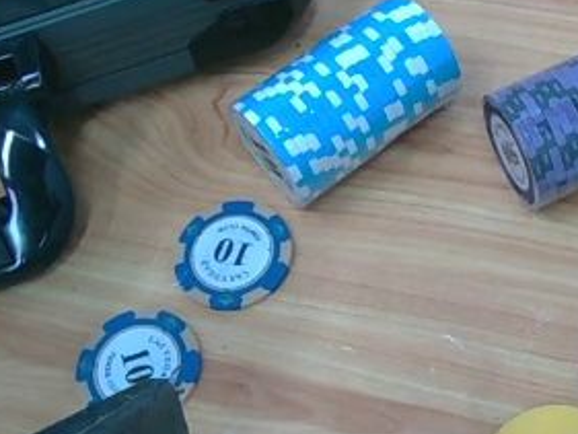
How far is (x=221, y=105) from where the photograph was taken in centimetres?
33.9

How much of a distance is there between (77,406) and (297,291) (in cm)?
7.8

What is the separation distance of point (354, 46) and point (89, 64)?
0.304ft

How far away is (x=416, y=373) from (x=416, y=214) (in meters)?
0.06

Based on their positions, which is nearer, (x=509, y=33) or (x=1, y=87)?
(x=1, y=87)

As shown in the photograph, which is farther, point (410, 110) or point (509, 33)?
point (509, 33)

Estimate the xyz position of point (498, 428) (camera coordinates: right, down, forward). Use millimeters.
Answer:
(63, 64, 257)

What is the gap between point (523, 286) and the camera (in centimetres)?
27.7

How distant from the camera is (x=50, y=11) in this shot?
0.30 meters

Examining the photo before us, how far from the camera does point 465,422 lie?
10.25 inches

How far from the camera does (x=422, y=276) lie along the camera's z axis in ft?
0.94

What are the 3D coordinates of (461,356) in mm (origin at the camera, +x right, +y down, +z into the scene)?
(54, 44, 271)

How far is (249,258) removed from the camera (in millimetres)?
303

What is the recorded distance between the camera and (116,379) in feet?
0.96

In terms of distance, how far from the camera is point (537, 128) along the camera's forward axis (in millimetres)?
260

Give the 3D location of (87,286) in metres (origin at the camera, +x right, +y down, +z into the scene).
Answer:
(-0.065, 0.024, 0.314)

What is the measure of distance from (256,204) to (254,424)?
0.255 feet

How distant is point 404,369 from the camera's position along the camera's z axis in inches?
10.77

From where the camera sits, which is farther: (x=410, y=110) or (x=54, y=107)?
(x=54, y=107)

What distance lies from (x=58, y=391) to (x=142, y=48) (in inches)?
4.64

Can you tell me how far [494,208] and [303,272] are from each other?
6.7cm
